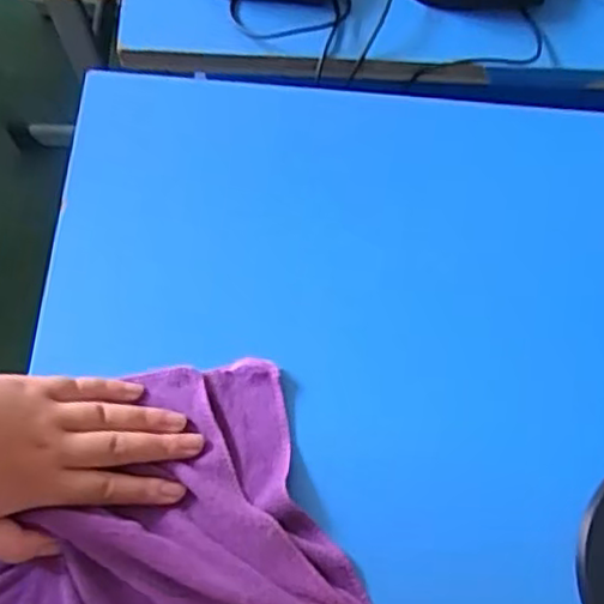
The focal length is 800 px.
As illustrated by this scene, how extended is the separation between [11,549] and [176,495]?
0.096 meters

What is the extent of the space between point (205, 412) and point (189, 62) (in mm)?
267

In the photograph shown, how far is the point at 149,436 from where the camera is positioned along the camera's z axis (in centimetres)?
48.4

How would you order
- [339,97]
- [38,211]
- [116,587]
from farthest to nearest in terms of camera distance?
[38,211]
[339,97]
[116,587]

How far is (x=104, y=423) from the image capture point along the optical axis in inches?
19.00

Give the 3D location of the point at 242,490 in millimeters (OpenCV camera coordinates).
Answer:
(-36, 115, 485)

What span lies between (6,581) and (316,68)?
16.13 inches

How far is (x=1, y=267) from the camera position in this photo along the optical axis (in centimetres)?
141.7

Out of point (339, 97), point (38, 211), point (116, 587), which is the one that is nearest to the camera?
point (116, 587)

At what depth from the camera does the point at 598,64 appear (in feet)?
1.973

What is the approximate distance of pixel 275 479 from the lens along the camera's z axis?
48.5 centimetres

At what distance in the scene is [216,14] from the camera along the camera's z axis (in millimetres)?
610

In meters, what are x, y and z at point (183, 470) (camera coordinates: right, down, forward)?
(-0.071, 0.102, 0.482)

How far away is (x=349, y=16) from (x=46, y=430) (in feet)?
1.215

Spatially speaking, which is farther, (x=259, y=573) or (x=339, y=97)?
(x=339, y=97)

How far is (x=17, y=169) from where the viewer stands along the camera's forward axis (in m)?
1.405

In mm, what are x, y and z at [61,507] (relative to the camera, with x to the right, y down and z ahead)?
(-140, 120, 464)

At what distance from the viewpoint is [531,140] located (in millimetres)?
601

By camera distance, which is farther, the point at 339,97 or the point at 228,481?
the point at 339,97

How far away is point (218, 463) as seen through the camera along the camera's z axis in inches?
19.32

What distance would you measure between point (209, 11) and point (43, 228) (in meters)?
0.887

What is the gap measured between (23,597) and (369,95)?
1.339 ft

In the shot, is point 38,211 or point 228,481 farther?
point 38,211
